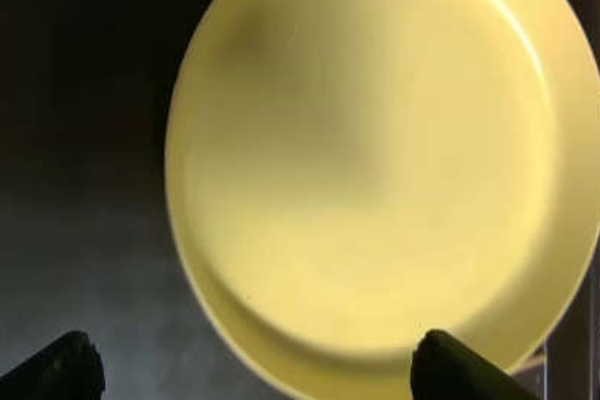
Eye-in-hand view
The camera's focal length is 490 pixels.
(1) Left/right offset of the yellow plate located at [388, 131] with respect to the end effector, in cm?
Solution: Right: 5.5 cm.
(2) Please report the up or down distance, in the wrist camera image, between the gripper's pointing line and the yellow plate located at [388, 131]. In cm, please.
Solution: Up: 0.6 cm.
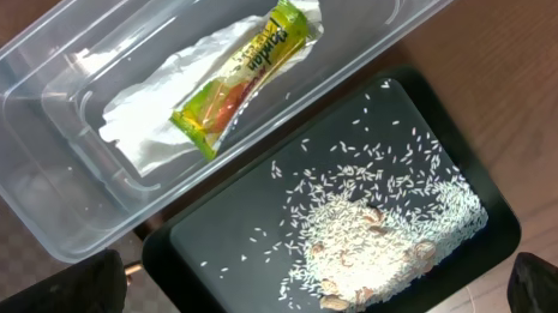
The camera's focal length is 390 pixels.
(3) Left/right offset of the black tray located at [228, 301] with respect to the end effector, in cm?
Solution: Left: 7.9 cm.
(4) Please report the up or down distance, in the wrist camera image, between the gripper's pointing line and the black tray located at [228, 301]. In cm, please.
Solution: Down: 21.2 cm.
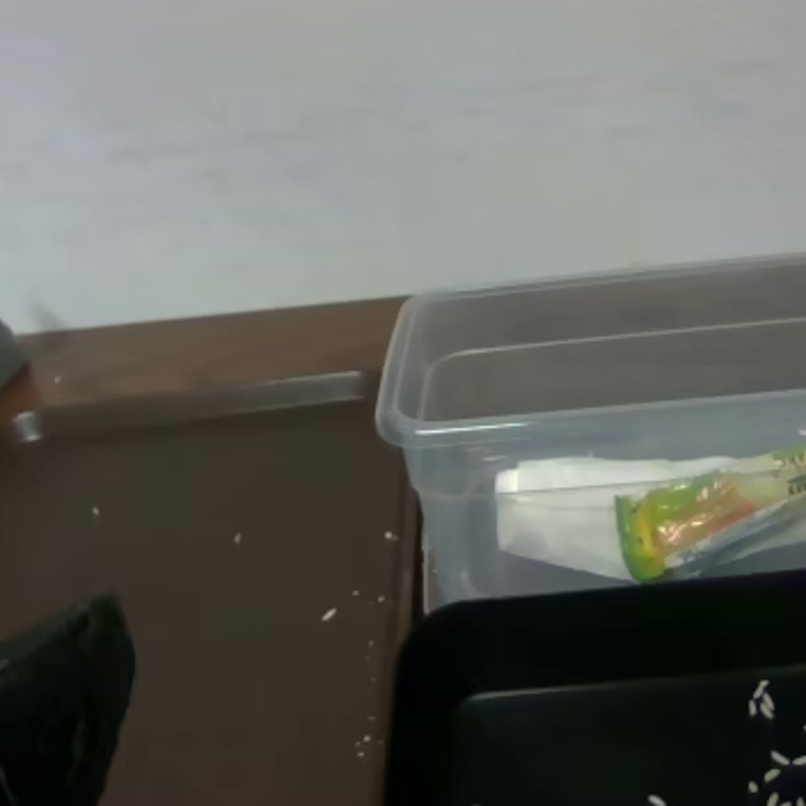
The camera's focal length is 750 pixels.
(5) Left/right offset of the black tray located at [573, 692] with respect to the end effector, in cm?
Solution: Right: 3.2 cm.
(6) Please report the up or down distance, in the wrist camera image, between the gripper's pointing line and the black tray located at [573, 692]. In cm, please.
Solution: Down: 15.0 cm.
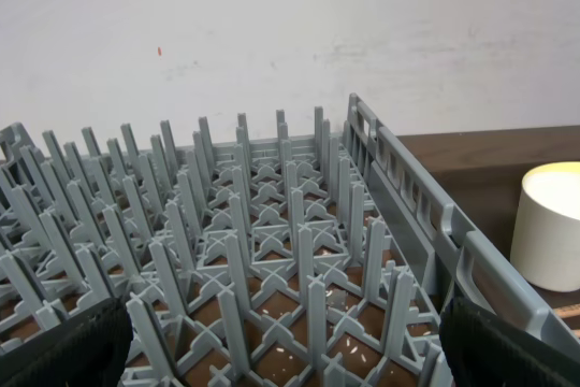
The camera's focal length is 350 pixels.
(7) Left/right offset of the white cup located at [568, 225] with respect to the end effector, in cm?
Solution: Right: 21.9 cm.
